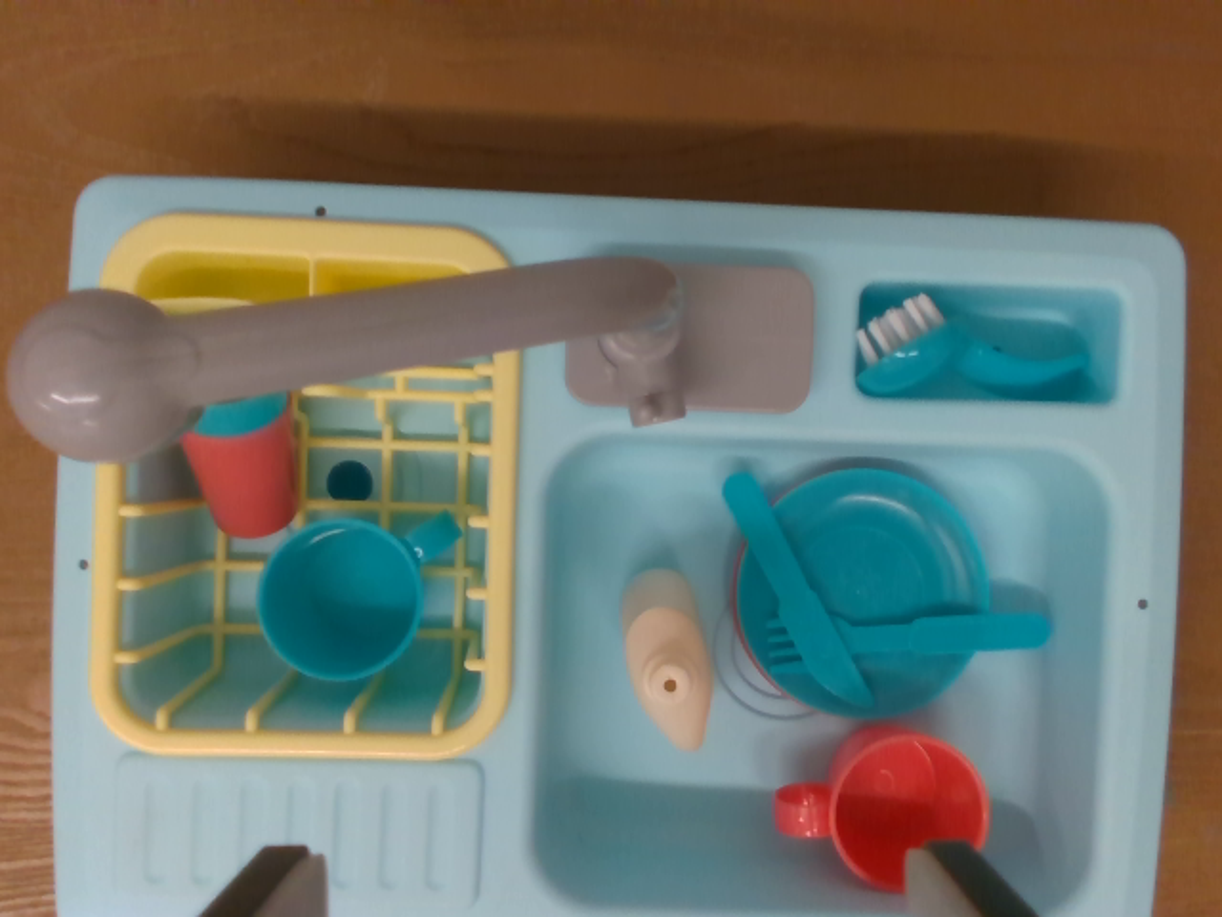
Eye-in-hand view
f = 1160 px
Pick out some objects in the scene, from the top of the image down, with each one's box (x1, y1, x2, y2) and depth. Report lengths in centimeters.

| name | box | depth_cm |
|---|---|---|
| blue toy sink | [53, 180, 1184, 917] | 47.1 |
| yellow dish rack | [90, 214, 519, 758] | 44.8 |
| gray toy faucet | [8, 258, 685, 462] | 21.3 |
| teal brush | [857, 294, 1086, 397] | 39.9 |
| red cup | [181, 407, 298, 539] | 42.6 |
| teal plate | [733, 468, 989, 718] | 46.9 |
| teal knife | [724, 472, 874, 709] | 46.2 |
| teal cup | [258, 512, 462, 680] | 46.6 |
| beige plastic bottle | [622, 569, 712, 751] | 38.5 |
| red cup | [773, 726, 989, 892] | 46.8 |

